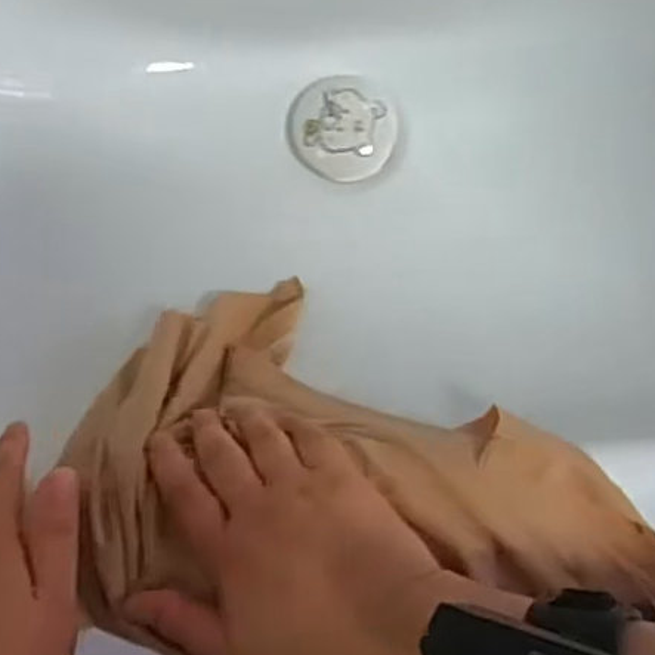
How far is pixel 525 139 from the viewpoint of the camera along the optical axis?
57.0 centimetres

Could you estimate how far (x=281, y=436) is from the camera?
1.438ft

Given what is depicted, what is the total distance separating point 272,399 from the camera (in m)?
0.487

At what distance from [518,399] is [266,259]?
0.610 feet

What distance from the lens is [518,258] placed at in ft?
1.899

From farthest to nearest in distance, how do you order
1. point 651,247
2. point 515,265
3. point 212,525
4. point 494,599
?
point 515,265 → point 651,247 → point 212,525 → point 494,599

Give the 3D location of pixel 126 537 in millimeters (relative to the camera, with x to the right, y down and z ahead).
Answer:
(-90, 94, 427)

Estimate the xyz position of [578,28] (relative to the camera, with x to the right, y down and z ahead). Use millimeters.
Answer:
(153, -181, 543)

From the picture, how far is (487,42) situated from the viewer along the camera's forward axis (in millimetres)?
572

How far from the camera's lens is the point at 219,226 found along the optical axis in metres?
0.593

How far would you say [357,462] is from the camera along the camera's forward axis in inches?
16.84

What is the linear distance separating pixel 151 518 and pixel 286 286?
186 millimetres

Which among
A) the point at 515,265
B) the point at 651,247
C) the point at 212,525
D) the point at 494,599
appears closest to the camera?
the point at 494,599

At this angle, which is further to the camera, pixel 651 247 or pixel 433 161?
pixel 433 161

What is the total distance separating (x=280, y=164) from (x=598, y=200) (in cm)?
20.2

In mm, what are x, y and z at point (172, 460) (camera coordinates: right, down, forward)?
(-71, 62, 439)

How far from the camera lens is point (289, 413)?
462mm

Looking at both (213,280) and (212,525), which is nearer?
(212,525)

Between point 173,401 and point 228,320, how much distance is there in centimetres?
7.1

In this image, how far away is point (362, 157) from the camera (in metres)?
0.588

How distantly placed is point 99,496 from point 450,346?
25.6 centimetres

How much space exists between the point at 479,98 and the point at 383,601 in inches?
13.18

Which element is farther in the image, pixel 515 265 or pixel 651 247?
pixel 515 265
